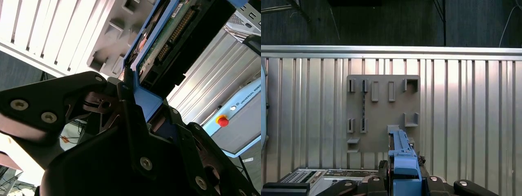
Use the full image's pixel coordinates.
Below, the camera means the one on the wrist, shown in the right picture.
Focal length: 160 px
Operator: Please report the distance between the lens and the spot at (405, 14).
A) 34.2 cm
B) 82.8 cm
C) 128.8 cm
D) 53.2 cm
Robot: C) 128.8 cm
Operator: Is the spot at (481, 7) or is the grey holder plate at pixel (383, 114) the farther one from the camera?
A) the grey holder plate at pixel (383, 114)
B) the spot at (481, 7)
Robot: B) the spot at (481, 7)
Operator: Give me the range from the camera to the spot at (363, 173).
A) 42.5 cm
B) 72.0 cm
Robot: A) 42.5 cm
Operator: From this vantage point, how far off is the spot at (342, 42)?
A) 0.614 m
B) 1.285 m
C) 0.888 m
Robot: B) 1.285 m
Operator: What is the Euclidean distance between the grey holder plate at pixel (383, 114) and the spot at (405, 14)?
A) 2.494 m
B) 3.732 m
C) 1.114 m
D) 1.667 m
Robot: C) 1.114 m
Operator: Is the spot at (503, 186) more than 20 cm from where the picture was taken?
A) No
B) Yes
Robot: B) Yes
